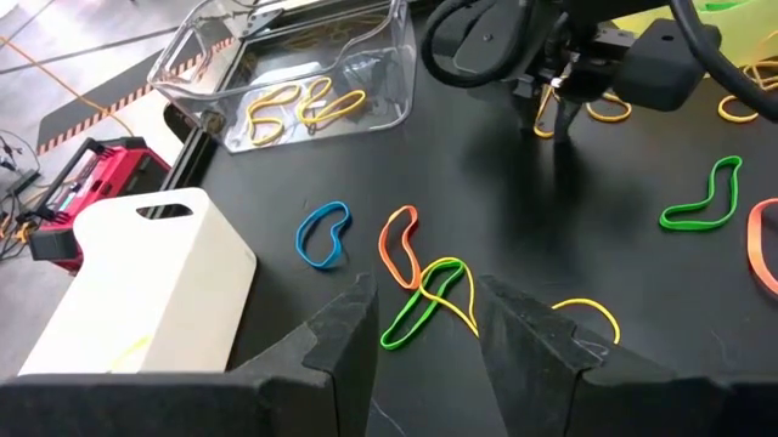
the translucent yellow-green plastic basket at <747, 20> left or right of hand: right
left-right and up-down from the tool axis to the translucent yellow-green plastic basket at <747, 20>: 9.6 in right / 3.8 in up
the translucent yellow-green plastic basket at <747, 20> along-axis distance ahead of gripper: 8.6 in
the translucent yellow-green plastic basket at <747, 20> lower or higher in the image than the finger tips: higher
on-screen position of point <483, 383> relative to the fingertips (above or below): below
